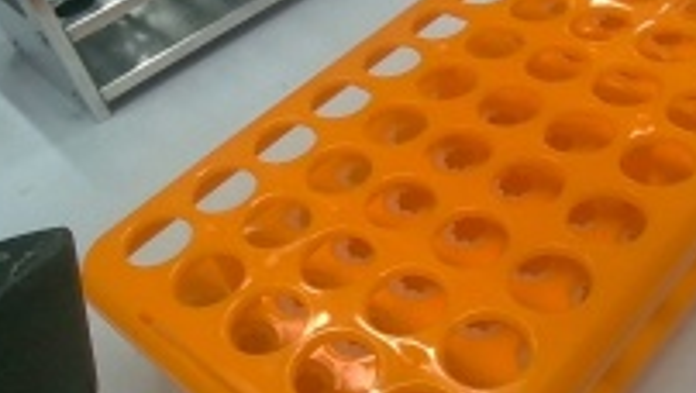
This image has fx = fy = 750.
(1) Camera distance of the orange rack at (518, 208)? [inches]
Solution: 7.0 inches.
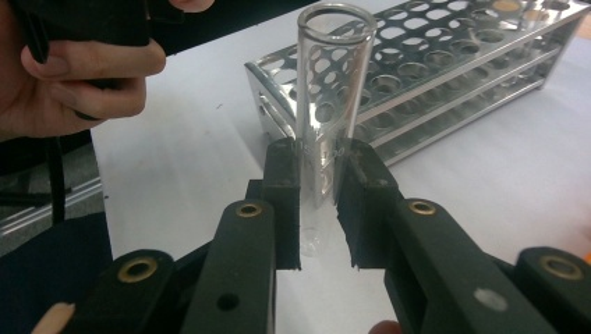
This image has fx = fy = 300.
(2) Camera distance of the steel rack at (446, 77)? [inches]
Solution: 7.7 inches.
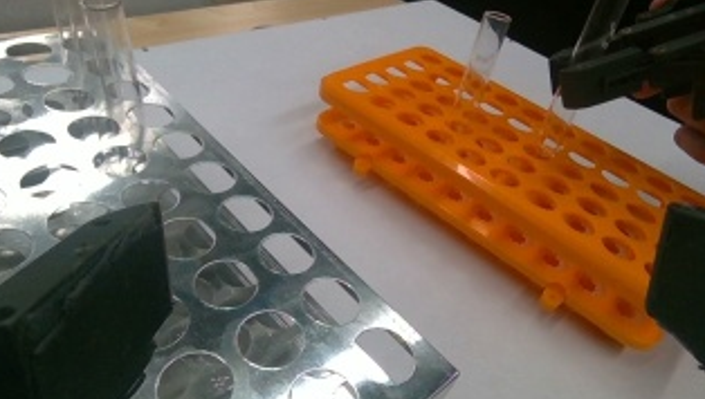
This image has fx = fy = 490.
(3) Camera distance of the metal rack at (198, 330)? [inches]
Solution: 5.3 inches.
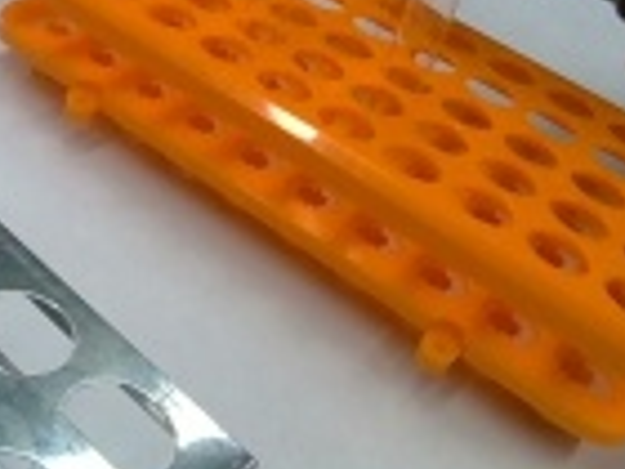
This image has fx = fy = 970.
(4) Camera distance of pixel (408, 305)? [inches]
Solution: 11.6 inches.
